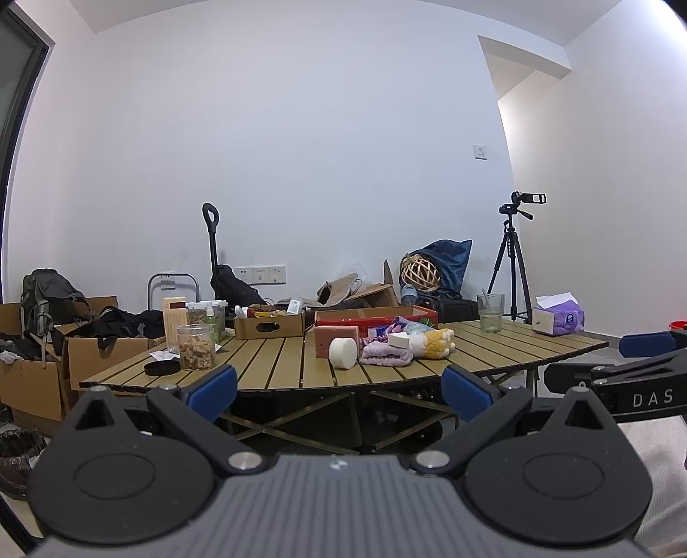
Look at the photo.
For a robot that picked up the yellow plush toy, which way would it carry it to reach the purple tissue box located at (563, 318), left or right in the frame?
A. left B. right

B

Quick one: the yellow plush toy wider than 110 millimetres?
A. No B. Yes

A

To end up at the lilac cloth located at (378, 353), should the purple tissue box located at (563, 318) be nudged left or right?
A. left B. right

A

